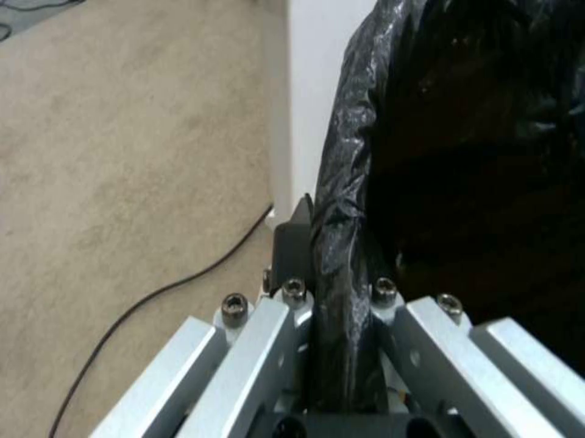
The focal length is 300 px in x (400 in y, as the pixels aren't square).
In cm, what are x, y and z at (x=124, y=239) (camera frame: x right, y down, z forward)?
(-34.8, 3.1, 60.9)

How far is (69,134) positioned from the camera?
30.10 inches

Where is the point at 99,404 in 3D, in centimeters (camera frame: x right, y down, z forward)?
(-30.6, 21.9, 46.4)

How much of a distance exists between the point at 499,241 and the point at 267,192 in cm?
50.3

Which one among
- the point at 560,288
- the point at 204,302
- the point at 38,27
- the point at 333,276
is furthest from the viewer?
the point at 38,27

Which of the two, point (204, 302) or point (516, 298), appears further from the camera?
point (204, 302)

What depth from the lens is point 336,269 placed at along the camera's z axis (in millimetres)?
95

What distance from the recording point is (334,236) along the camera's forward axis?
101 mm

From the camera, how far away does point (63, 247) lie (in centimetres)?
60.5

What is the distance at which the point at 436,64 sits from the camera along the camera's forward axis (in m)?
0.163

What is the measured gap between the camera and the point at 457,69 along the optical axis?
0.168 m

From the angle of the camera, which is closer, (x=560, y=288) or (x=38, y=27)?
(x=560, y=288)

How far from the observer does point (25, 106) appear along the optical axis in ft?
2.706

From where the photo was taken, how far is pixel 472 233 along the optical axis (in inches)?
8.03

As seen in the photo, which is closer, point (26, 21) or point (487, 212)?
point (487, 212)

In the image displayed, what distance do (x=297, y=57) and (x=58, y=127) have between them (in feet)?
2.783

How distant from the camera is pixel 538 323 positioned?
0.203m

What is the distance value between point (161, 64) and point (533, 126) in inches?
37.50

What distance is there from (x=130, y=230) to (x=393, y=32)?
62.6cm

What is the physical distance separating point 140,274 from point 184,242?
93mm

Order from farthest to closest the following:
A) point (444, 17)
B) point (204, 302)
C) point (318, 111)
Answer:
point (204, 302) → point (318, 111) → point (444, 17)

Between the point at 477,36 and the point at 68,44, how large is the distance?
122.5cm

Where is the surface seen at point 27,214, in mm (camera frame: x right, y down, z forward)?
(-584, -8, 646)
